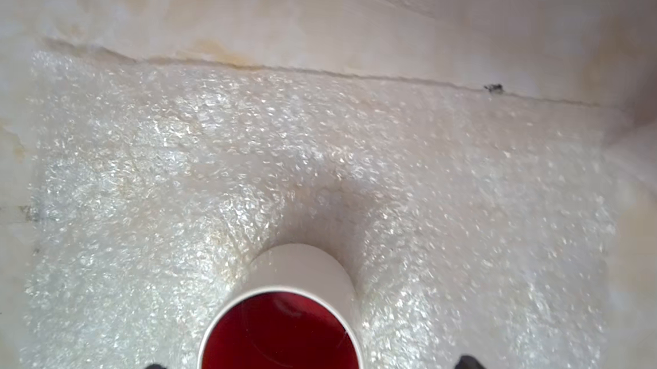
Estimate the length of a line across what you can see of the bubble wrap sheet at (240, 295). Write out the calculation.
Actual size ≈ 39.5 cm
Edge pixels: (32, 275), (602, 330)
Size in the image = √((602 − 32)² + (330 − 275)²) = 573 px
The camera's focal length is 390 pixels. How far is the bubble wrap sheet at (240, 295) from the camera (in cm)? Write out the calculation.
Distance = focal length × actual size ÷ size in the image = 390 × 39.5 ÷ 573 = 26.9 cm
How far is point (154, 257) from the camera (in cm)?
27.3
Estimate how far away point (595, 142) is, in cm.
24.8
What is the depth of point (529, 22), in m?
0.248
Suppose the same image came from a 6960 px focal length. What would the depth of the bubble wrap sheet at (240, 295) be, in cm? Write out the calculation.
Distance = focal length × actual size ÷ size in the image = 6960 × 39.5 ÷ 573 = 479.8 cm
